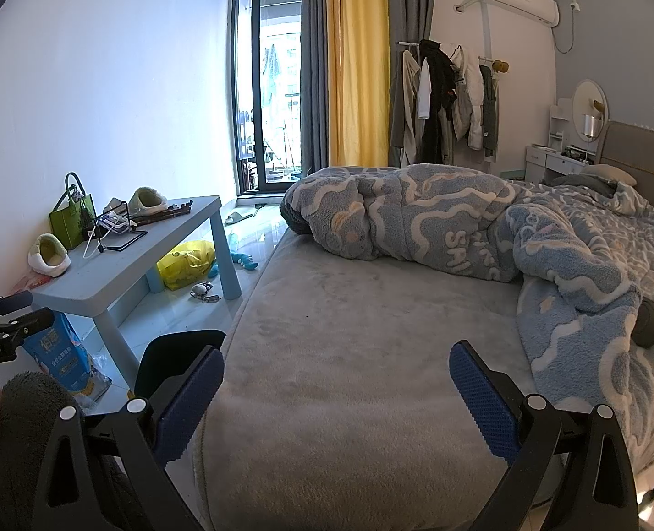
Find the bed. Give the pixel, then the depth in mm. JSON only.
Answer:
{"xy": [359, 344], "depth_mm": 340}

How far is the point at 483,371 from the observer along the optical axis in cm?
8.0

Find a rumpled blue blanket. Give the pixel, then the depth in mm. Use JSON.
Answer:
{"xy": [497, 239], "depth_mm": 495}

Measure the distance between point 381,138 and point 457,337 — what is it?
76.30 inches

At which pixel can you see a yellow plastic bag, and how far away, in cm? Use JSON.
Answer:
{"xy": [187, 264], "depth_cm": 128.7}

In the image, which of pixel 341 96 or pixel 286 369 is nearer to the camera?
pixel 286 369

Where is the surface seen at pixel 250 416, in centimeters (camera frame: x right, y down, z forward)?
(-8.0, 15.5, 25.3)

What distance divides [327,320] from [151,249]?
1.741 ft

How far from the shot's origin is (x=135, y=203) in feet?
2.586

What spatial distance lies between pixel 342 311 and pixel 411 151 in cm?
171.6

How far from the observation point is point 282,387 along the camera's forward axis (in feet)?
0.935

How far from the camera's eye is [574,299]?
25.7 centimetres

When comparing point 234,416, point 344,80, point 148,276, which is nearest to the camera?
point 234,416

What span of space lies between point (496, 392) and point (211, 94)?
2.387 metres

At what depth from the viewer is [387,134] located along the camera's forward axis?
6.341 ft

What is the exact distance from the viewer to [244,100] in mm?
2163

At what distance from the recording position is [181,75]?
1322 mm

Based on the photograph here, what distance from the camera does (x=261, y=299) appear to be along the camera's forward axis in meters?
0.441

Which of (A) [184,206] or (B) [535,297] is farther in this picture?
(A) [184,206]

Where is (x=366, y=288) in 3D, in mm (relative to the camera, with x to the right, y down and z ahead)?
(66, 39, 470)
